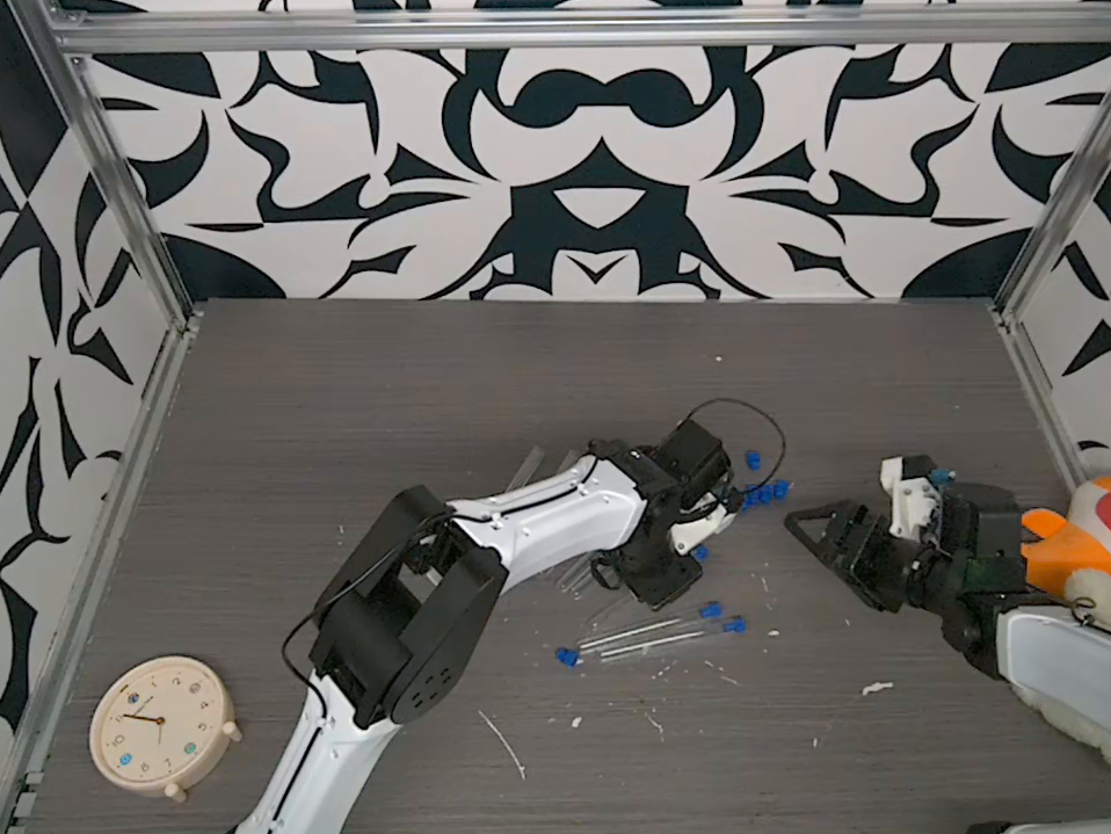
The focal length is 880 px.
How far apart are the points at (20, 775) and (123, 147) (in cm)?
72.2
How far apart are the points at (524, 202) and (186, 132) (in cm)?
42.6
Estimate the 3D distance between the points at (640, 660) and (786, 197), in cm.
63.4
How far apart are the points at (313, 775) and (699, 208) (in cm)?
85.1
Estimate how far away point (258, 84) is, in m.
1.028
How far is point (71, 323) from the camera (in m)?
1.033
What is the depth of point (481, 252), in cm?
121.9
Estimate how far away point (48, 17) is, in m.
0.935
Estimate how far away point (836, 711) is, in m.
0.875
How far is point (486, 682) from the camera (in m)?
0.896
